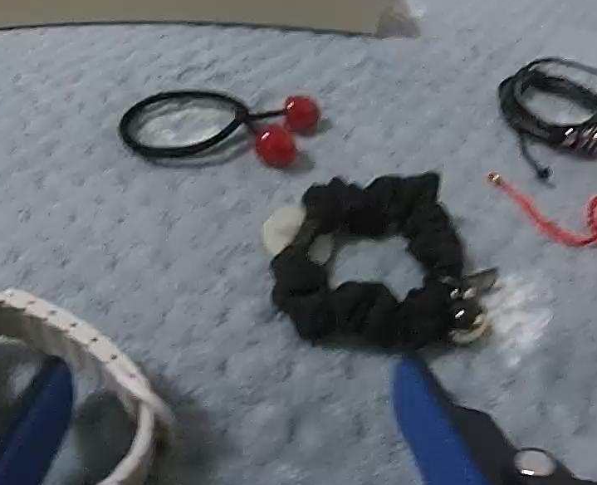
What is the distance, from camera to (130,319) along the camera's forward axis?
0.468 ft

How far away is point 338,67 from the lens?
0.810ft

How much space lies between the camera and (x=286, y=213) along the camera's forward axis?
168 millimetres

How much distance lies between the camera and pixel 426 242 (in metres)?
0.156

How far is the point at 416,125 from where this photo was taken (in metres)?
0.219

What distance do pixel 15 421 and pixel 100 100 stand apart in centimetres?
17.2

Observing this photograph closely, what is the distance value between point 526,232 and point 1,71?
0.862 feet

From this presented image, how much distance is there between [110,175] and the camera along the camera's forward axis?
183 mm

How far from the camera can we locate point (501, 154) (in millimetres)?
210

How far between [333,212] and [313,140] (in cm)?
5.2

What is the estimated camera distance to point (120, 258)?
158mm

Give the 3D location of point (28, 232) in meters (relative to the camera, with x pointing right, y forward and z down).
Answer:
(-0.094, 0.161, -0.003)

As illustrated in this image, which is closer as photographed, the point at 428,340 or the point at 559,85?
the point at 428,340

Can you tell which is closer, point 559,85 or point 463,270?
point 463,270

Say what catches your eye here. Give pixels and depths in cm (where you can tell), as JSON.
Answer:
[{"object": "black scrunchie", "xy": [371, 266], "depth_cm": 16.4}, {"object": "tray", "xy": [147, 5], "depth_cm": 25.7}, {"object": "cord bracelet", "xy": [562, 113]}, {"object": "cherry tie", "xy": [222, 129]}]

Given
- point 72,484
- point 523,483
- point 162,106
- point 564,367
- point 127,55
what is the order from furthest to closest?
point 127,55 > point 162,106 > point 564,367 > point 72,484 > point 523,483

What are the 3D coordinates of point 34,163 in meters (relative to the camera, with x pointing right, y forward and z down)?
(-0.106, 0.185, -0.032)

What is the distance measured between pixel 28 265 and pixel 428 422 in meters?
0.130
